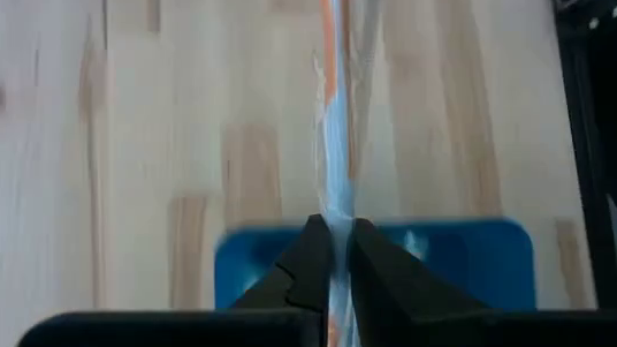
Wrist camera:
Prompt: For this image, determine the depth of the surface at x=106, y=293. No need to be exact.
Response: 28 centimetres

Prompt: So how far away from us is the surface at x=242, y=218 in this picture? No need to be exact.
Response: 28 centimetres

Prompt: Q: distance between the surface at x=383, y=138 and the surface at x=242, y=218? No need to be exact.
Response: 13 centimetres

